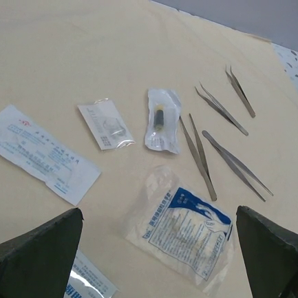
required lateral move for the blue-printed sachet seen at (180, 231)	right
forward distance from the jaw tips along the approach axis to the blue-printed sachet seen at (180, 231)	0.063 m
